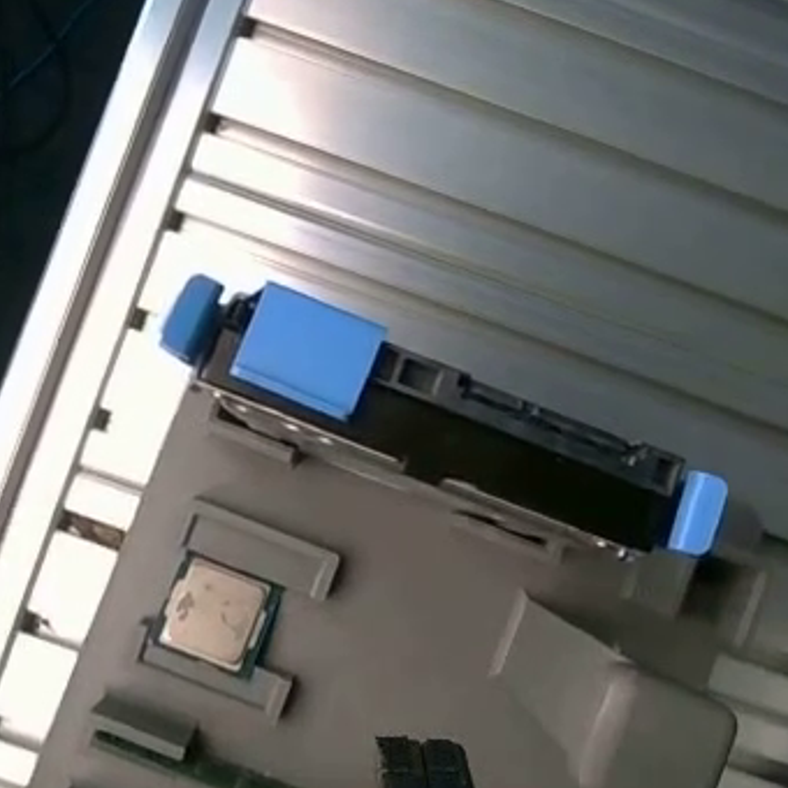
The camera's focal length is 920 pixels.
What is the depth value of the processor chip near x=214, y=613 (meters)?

It's 0.322 m away.

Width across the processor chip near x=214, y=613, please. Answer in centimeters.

The processor chip near x=214, y=613: about 3.3 cm.

